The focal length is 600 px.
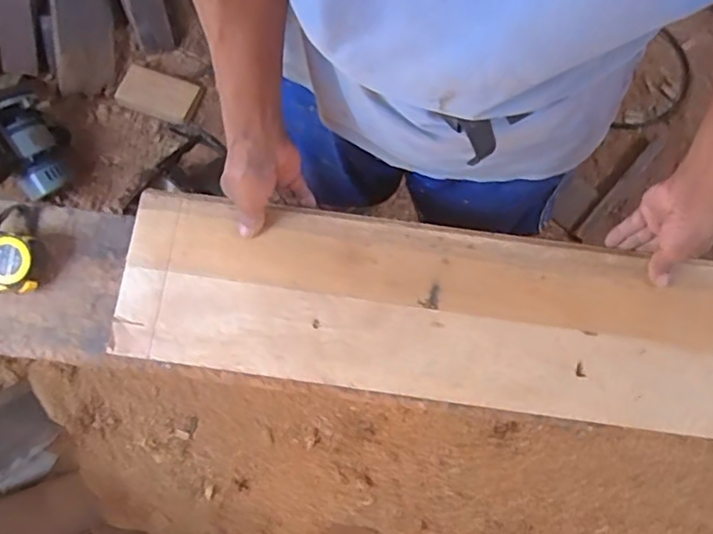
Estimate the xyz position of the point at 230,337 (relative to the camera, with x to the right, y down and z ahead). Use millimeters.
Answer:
(-139, 78, 668)

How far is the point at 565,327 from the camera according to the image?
65.2 cm

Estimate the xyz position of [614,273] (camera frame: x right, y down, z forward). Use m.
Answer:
(0.291, 0.007, 0.663)

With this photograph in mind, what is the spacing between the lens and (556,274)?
0.665 metres

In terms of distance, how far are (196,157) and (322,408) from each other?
0.647 meters

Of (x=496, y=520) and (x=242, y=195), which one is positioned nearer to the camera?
(x=242, y=195)

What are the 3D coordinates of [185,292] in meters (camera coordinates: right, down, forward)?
(-0.191, 0.029, 0.680)

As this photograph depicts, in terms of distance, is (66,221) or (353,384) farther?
(66,221)

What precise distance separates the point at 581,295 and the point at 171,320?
0.457 meters

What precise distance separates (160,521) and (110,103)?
0.912 metres

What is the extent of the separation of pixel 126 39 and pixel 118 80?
0.094 m

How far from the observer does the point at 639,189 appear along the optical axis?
131.3 centimetres

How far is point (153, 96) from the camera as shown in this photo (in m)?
1.395

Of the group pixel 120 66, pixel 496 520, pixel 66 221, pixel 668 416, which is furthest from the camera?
pixel 120 66

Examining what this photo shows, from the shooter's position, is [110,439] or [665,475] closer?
[665,475]

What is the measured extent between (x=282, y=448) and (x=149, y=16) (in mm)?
998

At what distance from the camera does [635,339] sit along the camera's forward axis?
642 mm

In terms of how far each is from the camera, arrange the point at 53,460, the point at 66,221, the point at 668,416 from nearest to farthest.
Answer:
1. the point at 668,416
2. the point at 66,221
3. the point at 53,460

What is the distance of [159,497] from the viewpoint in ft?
3.623

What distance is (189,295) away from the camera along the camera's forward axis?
679 mm

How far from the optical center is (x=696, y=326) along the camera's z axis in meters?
0.639

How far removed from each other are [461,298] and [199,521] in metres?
0.719

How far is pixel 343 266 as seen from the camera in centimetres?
67.7
